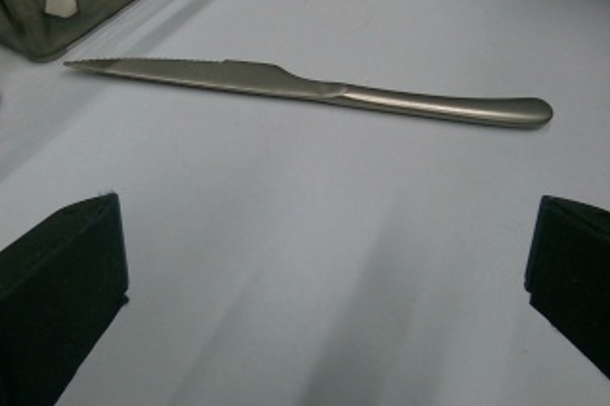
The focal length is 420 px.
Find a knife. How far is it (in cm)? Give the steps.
Location: (259, 79)
Endpoints: (102, 59), (550, 117)
Span in pixels = √((550 - 102)² + (117 - 59)²) = 452 px
Actual span ≈ 21.6 cm
Depth = focal length · actual span / span in pixels = 420 · 21.6 / 452 = 20.1 cm
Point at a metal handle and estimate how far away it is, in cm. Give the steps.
Location: (526, 112)
Endpoints: (326, 98), (551, 115)
Span in pixels = √((551 - 326)² + (115 - 98)²) = 226 px
Actual span ≈ 11.2 cm
Depth = focal length · actual span / span in pixels = 420 · 11.2 / 226 = 20.8 cm
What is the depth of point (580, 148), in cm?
19.7
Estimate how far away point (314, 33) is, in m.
0.225
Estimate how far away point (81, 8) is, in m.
0.192
